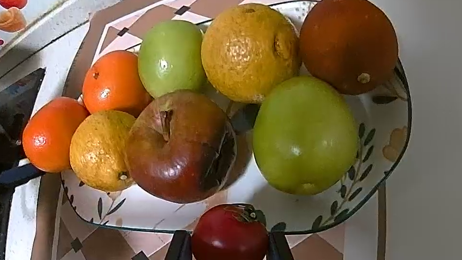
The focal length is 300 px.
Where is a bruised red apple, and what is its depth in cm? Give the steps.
Pixel: (180, 146)
Edges: (164, 198), (199, 93)
Span in pixels = √((199 - 164)² + (198 - 93)²) = 111 px
True span ≈ 6.0 cm
Depth = focal length × true span / span in pixels = 300 × 6.0 / 111 = 16.2 cm
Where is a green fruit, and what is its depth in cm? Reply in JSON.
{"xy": [306, 133], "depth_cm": 12.8}
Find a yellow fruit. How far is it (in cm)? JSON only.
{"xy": [249, 50], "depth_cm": 14.7}
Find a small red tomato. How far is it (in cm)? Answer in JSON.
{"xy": [228, 239], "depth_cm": 10.9}
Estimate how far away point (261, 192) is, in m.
0.17
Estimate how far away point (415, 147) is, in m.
0.15
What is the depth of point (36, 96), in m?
0.37
